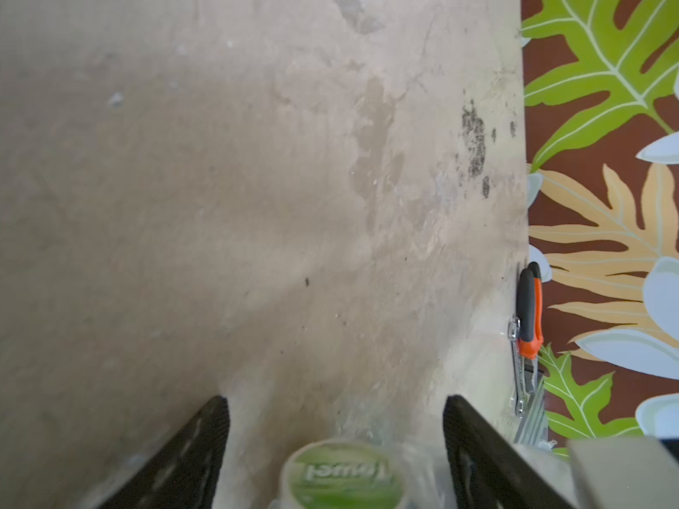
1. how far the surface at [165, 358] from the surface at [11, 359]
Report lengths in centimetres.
3.1 cm
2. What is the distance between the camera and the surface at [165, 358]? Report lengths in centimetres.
8.6 cm
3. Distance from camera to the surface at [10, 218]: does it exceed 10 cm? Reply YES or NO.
NO
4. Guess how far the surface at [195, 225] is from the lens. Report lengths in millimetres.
90 mm
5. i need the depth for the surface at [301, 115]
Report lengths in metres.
0.115 m
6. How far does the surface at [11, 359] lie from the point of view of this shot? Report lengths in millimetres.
64 mm
